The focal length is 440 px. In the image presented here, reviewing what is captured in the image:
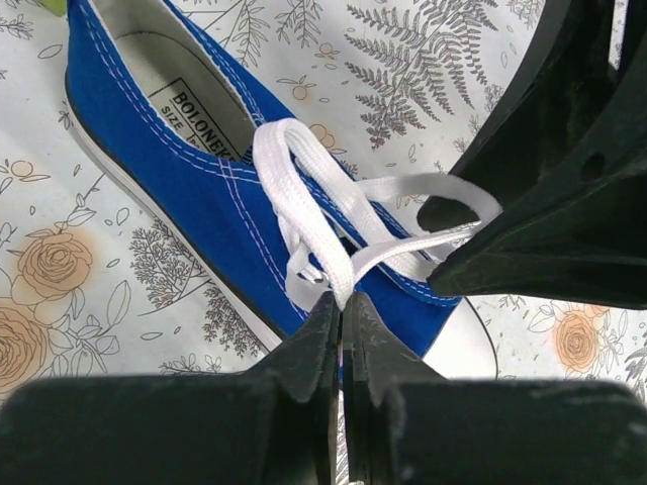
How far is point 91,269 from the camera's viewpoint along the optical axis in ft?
0.658

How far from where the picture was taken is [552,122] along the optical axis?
15.5 centimetres

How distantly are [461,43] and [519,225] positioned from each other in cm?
20.2

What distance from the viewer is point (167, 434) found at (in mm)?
31

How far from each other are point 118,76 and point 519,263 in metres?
0.153

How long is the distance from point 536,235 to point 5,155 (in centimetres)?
21.8

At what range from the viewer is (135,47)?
0.637 feet

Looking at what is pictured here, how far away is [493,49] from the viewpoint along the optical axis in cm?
29.6

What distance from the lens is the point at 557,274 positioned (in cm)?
15.3

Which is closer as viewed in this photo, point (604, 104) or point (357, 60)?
point (604, 104)

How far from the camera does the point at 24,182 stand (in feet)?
0.648

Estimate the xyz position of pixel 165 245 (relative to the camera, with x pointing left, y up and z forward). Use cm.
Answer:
(7.5, -0.1, 21.2)

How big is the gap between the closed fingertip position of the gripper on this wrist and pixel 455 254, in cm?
4.4

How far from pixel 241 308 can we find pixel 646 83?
18.3 cm

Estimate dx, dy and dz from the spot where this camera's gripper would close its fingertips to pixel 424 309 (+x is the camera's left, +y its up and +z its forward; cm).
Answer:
(-3.9, -1.1, 5.1)

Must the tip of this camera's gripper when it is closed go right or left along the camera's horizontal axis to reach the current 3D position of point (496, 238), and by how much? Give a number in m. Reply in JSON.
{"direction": "right", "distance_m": 0.049}

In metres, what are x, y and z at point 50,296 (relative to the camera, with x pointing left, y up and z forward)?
(0.118, -0.023, 0.194)

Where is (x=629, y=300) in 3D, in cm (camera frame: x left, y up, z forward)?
(-10.6, -2.0, 14.2)

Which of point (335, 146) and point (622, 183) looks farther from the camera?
point (335, 146)

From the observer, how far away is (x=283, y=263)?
0.569 ft

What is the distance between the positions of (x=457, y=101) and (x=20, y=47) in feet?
0.774

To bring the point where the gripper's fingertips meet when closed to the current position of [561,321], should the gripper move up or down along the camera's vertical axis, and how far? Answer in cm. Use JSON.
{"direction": "down", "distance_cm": 3.4}

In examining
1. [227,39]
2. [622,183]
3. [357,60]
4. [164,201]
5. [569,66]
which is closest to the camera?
[622,183]

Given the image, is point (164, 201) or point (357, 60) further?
point (357, 60)

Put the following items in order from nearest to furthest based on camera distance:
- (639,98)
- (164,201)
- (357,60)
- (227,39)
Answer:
(639,98), (164,201), (227,39), (357,60)

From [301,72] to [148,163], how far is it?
0.373ft

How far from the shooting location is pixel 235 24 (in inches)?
9.37
